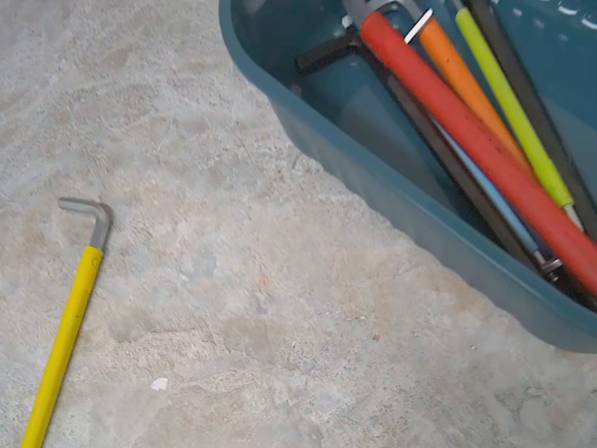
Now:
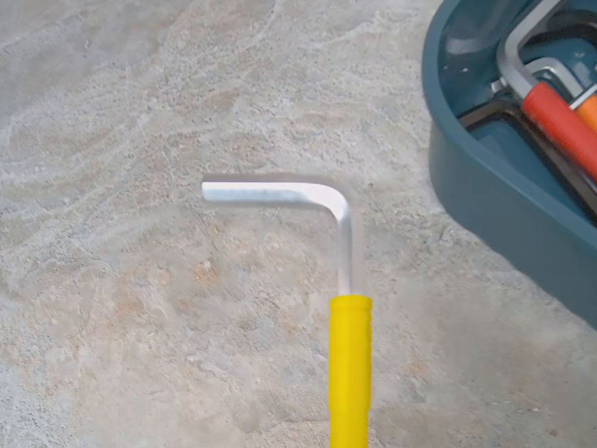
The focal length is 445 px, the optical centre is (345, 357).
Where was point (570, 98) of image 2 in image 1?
[411, 26]
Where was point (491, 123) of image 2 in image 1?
[344, 57]
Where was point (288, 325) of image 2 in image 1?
[159, 250]
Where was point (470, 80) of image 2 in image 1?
[325, 17]
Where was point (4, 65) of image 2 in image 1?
out of view
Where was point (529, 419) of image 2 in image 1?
[355, 326]
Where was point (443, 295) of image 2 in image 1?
[291, 218]
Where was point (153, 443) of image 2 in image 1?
[46, 352]
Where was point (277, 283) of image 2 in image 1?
[152, 215]
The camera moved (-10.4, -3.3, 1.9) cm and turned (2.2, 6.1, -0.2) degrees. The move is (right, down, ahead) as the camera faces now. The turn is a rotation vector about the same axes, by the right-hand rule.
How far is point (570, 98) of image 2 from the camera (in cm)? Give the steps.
Match in image 1: (411, 26)
Lens distortion: small, but non-square pixels can throw off triangulation
Depth ≈ 23.5 cm
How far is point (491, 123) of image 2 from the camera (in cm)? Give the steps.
Match in image 1: (344, 57)
Lens distortion: small, but non-square pixels can throw off triangulation
Depth ≈ 23.8 cm
